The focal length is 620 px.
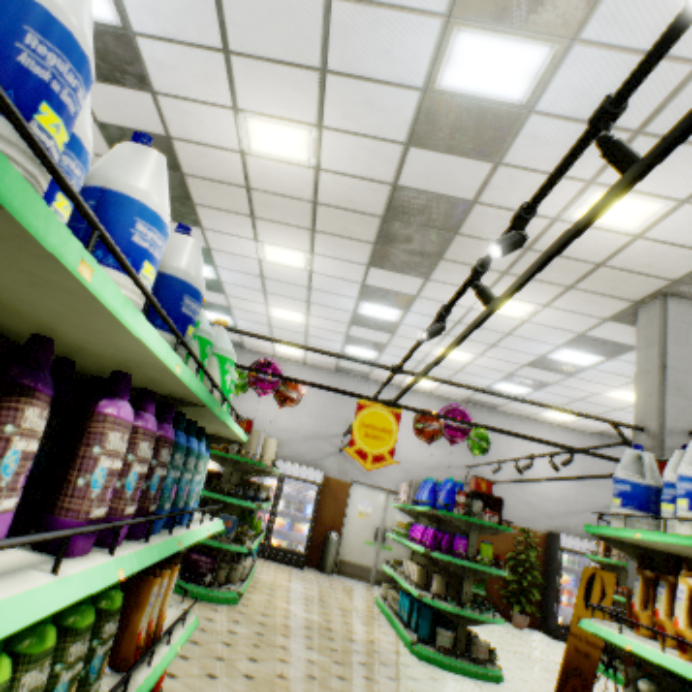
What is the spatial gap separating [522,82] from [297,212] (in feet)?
12.7

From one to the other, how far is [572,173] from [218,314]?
1023 cm

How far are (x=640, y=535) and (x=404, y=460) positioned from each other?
543 inches

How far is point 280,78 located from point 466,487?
1428cm

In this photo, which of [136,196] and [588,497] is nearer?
[136,196]

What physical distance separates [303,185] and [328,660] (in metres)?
5.51

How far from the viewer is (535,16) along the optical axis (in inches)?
161

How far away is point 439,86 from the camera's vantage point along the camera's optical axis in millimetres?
5004

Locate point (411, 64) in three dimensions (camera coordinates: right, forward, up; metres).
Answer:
(0.54, 4.80, 2.30)

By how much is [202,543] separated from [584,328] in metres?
6.65

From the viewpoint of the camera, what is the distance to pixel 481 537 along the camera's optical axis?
17487mm

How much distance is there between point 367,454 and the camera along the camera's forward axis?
7.92 meters

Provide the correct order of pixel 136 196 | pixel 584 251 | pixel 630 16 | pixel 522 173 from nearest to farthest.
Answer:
1. pixel 136 196
2. pixel 630 16
3. pixel 522 173
4. pixel 584 251

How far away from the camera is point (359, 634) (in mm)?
9956

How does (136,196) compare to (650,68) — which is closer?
(136,196)

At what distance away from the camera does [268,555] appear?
16.1 meters

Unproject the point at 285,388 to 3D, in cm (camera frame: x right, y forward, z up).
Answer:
(-122, 1241, -74)

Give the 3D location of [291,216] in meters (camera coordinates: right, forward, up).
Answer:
(-0.75, 8.21, 1.79)

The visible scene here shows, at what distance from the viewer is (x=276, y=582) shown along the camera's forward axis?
41.9 ft

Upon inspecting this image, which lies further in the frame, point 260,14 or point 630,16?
point 260,14

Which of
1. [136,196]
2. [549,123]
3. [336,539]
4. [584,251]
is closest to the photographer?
[136,196]

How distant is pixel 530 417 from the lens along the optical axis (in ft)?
59.3

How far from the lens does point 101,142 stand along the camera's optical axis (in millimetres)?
7193
